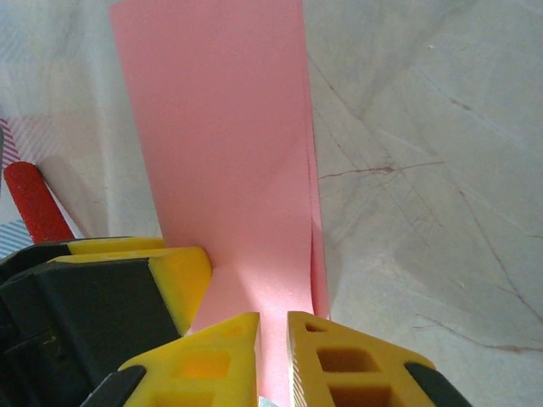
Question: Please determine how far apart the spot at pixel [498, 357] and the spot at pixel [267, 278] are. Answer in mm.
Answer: 85 mm

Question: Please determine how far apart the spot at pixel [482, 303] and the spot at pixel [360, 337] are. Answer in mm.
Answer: 36 mm

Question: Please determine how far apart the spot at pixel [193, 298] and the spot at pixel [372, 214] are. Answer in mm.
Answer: 84 mm

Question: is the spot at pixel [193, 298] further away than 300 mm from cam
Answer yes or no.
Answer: no

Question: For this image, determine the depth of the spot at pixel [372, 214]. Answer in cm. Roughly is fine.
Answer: 10 cm

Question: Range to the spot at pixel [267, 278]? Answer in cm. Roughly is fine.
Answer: 14 cm

